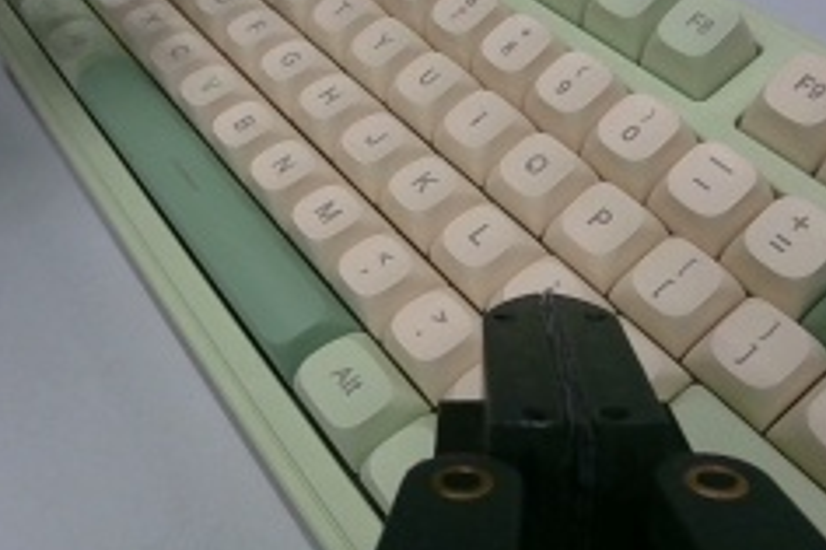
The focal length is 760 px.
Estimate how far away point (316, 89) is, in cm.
18.1
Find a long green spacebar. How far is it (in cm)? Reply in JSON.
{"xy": [292, 313], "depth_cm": 14.9}
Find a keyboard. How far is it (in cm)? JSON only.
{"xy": [411, 110], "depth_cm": 17.6}
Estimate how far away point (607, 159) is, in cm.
15.5
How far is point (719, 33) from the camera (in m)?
0.16
